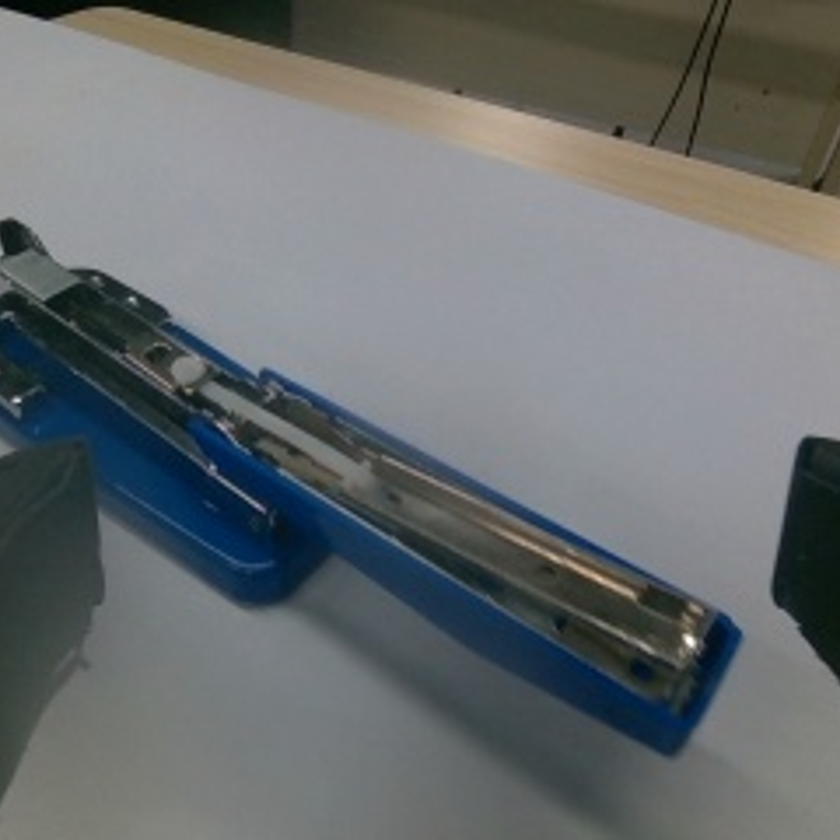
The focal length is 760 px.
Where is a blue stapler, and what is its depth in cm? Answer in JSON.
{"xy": [250, 474], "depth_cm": 16.2}
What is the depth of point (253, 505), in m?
0.168
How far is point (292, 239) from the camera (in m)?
0.281
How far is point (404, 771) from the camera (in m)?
0.144
